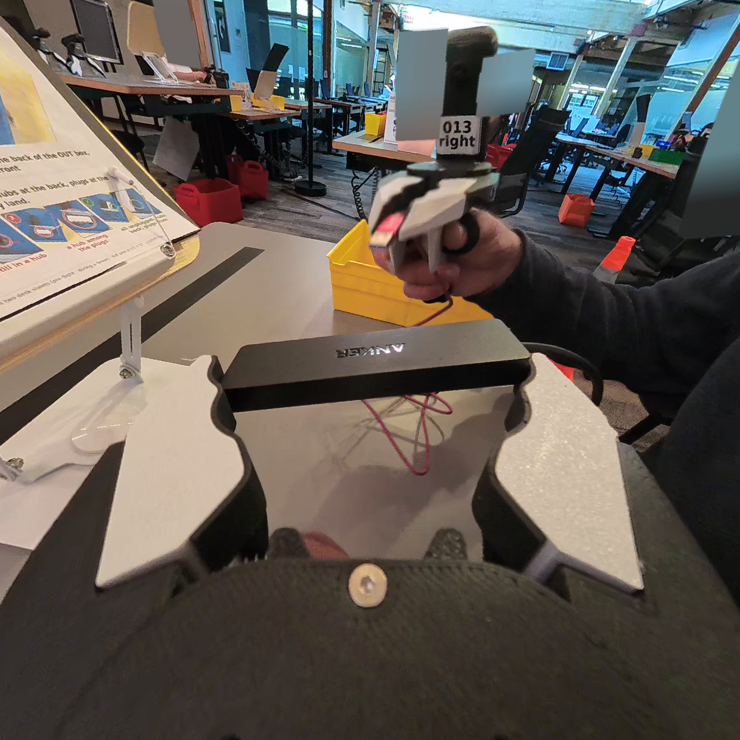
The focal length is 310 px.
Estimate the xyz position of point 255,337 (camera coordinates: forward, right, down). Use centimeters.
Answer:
(48.5, -17.9, -5.1)

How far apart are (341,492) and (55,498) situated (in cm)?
25.8

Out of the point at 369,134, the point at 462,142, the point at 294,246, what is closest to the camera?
the point at 462,142

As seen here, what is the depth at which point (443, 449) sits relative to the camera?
1.213 ft

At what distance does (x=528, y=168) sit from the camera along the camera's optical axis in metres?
2.253

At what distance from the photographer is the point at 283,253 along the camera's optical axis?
723 millimetres

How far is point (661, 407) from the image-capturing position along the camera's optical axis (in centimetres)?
38.5

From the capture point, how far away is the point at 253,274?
24.92 inches

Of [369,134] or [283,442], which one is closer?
[283,442]

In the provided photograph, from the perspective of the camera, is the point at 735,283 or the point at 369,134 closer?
the point at 735,283

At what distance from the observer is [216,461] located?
0.243 ft

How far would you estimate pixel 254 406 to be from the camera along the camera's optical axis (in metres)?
0.111

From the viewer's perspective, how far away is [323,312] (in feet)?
1.832

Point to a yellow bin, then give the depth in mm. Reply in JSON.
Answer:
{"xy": [360, 280], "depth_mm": 507}

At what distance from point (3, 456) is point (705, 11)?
9.032 metres

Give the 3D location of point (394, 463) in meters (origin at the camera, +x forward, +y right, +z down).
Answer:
(0.350, 0.027, 0.105)

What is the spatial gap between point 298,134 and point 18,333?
194.86 inches

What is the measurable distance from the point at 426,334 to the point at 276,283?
0.560 m
